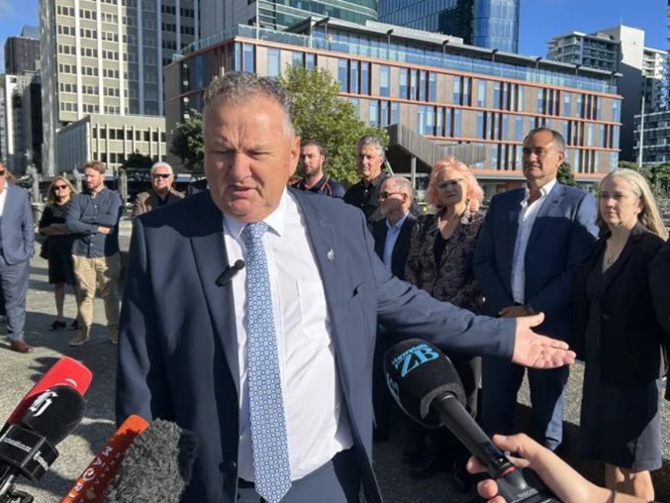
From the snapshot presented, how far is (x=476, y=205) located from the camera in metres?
4.37

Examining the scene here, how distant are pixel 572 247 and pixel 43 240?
7.90 metres

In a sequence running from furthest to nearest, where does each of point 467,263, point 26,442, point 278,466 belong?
point 467,263, point 278,466, point 26,442

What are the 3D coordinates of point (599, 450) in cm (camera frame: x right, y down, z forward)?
(145, 109, 316)

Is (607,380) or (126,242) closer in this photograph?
(607,380)

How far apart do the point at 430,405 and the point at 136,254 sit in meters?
0.96

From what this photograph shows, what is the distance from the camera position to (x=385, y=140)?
25770 mm

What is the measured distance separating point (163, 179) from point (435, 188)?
3.77 metres

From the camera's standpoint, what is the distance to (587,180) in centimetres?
7566

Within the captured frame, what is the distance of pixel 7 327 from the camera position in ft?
25.6

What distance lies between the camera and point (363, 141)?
5.86 metres

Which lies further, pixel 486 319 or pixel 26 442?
pixel 486 319

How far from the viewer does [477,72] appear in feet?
225

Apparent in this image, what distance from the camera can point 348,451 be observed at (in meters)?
1.89

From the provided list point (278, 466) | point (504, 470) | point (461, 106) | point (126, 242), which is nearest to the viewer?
point (504, 470)

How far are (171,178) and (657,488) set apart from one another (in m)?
5.74

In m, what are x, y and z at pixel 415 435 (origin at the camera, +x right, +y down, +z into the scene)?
(0.58, 1.32, 4.21)

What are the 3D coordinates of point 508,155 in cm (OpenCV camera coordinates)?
(2135, -1178, 7174)

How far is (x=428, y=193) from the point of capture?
4640 millimetres

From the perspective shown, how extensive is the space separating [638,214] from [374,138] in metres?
3.11

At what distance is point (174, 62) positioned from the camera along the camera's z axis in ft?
219

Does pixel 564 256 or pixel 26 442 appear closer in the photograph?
pixel 26 442

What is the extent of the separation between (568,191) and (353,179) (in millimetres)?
24086
